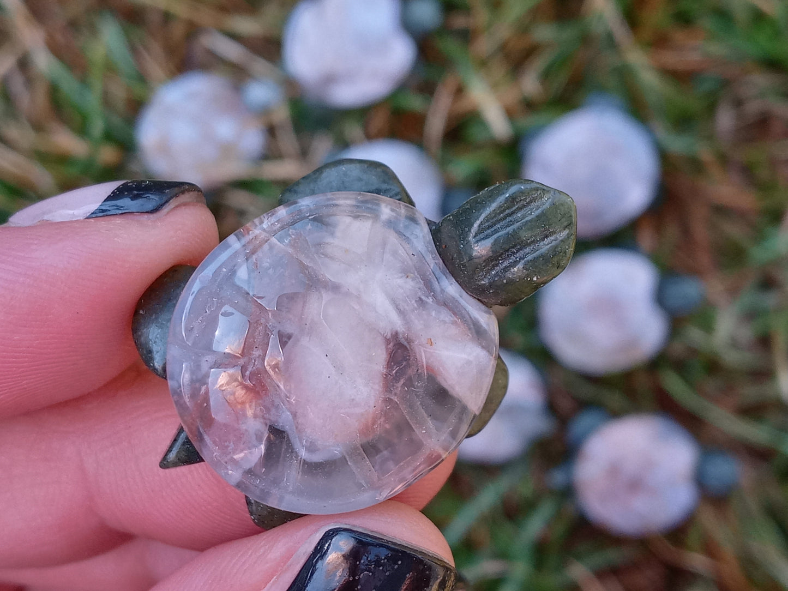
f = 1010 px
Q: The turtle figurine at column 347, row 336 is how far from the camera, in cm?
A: About 10.2 cm.
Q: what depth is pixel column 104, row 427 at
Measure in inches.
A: About 4.8 in.
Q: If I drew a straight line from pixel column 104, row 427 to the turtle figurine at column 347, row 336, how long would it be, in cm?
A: About 3.8 cm.
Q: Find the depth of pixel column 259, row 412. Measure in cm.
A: About 10.3 cm.
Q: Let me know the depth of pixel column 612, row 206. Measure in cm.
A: About 14.7 cm.
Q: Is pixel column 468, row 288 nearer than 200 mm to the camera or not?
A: Yep.
